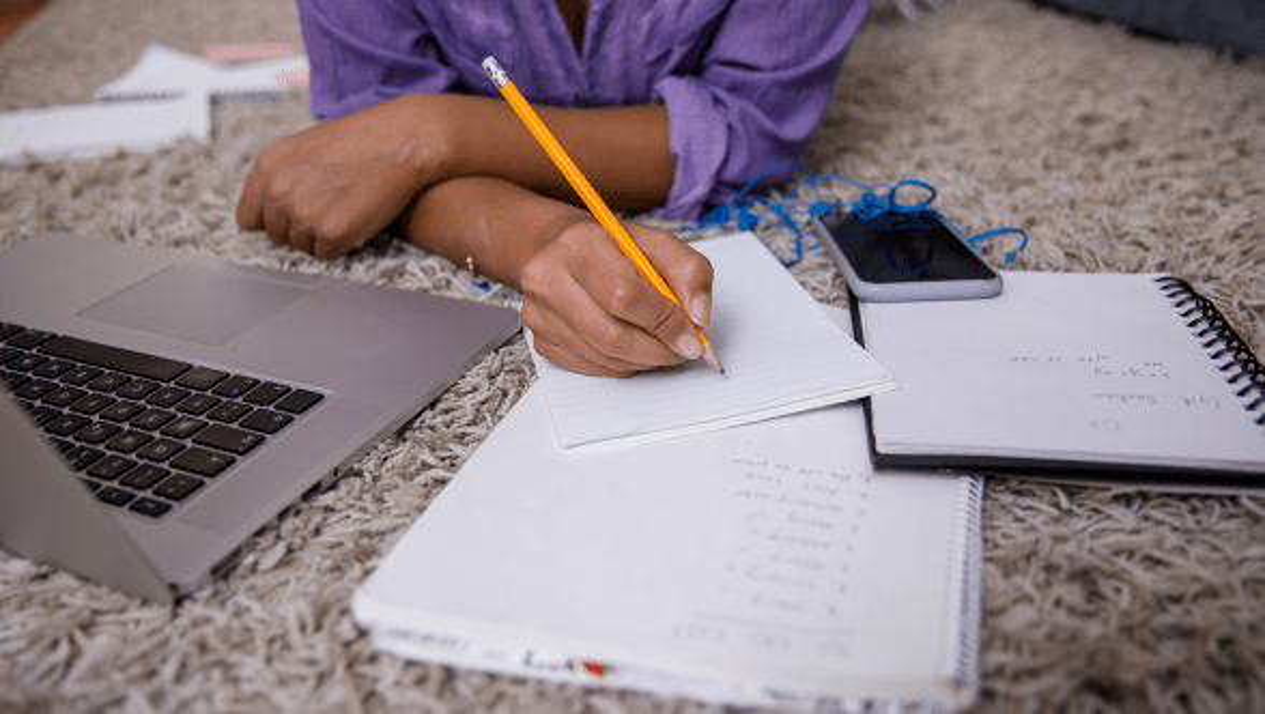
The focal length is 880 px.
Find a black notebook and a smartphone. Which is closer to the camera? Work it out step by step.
Black notebook: at (1068, 381), depth ~ 33.3 cm
Smartphone: at (906, 259), depth ~ 41.4 cm
Depths: 33.3 < 41.4
Answer: black notebook
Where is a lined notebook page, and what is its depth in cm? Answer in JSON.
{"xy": [693, 566], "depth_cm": 27.5}
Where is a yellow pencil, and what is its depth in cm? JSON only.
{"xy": [586, 190], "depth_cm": 35.1}
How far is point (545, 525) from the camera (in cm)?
29.1
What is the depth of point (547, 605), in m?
0.26
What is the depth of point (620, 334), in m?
0.32
